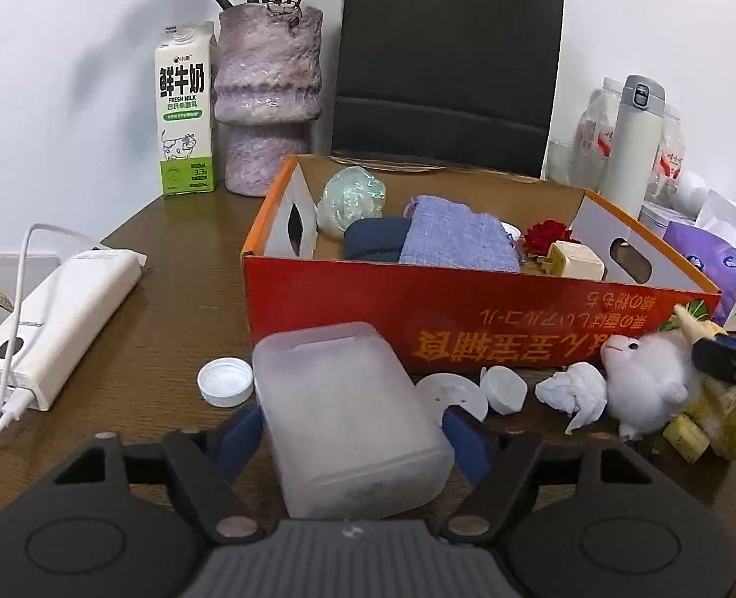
- Find the distance between pixel (176, 278) and the camera.
- 28.7 centimetres
- Between pixel (36, 433) and pixel (58, 455), what's the distance?
- 2.5 centimetres
- Report the point-to-point distance between pixel (256, 32) and pixel (176, 278).
- 28.1 centimetres
- How far from the camera would you say pixel (256, 32) is?
- 34.5 centimetres
